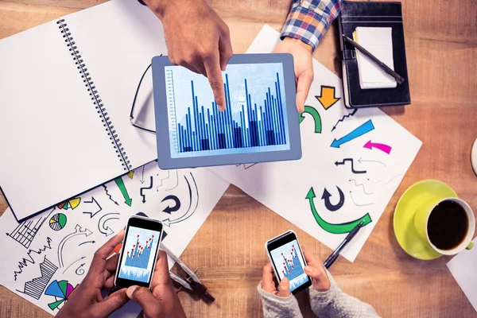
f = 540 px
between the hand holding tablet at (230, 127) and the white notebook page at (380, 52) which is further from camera white notebook page
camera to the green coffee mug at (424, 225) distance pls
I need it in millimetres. 957
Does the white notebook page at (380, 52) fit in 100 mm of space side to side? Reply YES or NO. YES
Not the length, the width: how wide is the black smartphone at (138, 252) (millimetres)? 61
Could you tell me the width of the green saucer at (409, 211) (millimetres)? 143
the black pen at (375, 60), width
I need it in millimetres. 9
